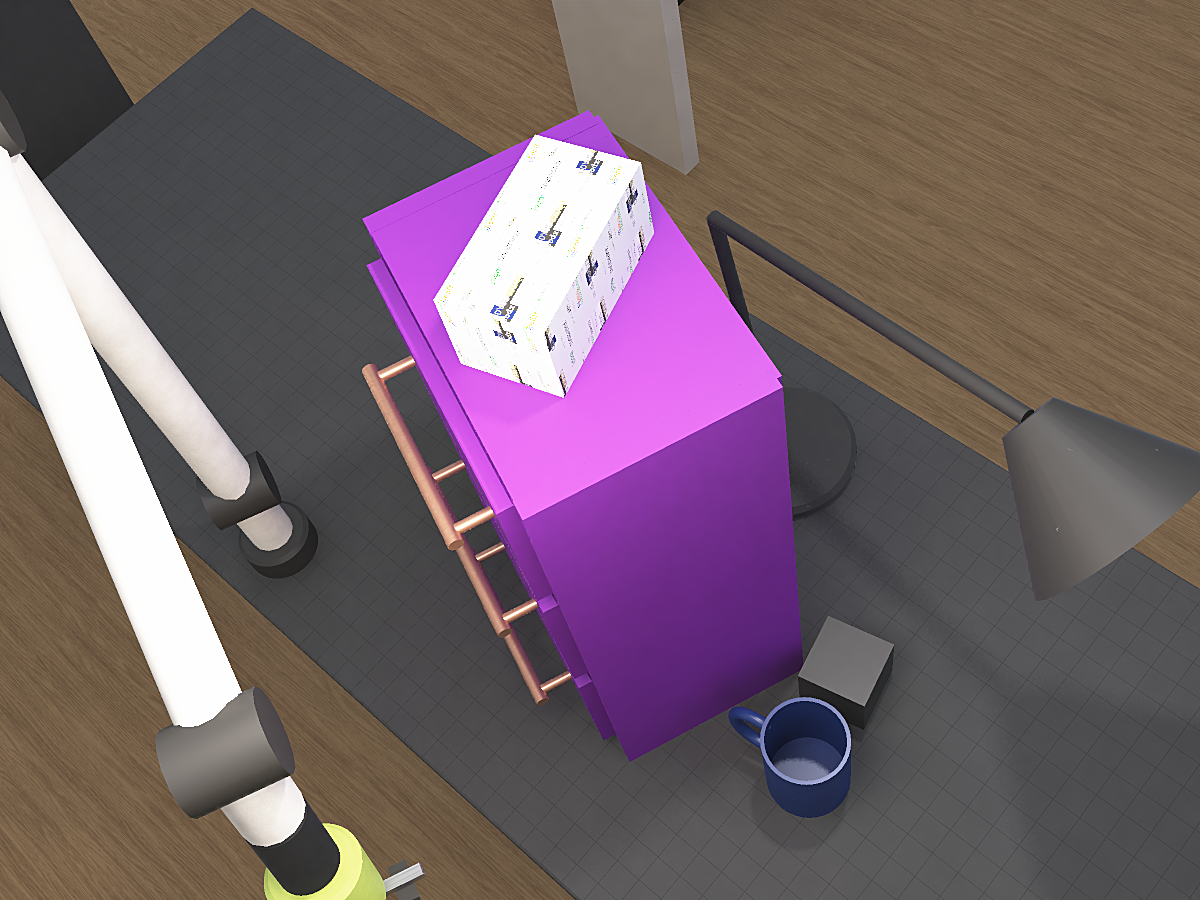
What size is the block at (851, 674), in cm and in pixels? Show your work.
Real span ~ 6.4 cm
Edge pixels: (809, 654), (882, 689)
Apparent span = sqrt((882 - 809)**2 + (689 - 654)**2) = 81 px
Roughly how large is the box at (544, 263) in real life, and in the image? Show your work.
Real span ~ 14.8 cm
Edge pixels: (486, 371), (605, 153)
Apparent span = sqrt((605 - 486)**2 + (371 - 153)**2) = 248 px
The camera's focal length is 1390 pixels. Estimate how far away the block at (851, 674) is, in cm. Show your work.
Distance = focal length * real span / apparent span = 1390 * 6.4 / 81 = 109.8 cm
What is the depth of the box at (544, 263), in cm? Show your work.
Distance = focal length * real span / apparent span = 1390 * 14.8 / 248 = 83.0 cm
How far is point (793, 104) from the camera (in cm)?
268.6
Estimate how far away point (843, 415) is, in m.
1.294
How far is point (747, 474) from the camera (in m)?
0.869
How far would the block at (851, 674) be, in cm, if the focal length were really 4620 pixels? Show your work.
Distance = focal length * real span / apparent span = 4620 * 6.4 / 81 = 365.0 cm
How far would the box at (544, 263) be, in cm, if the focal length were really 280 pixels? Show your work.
Distance = focal length * real span / apparent span = 280 * 14.8 / 248 = 16.7 cm
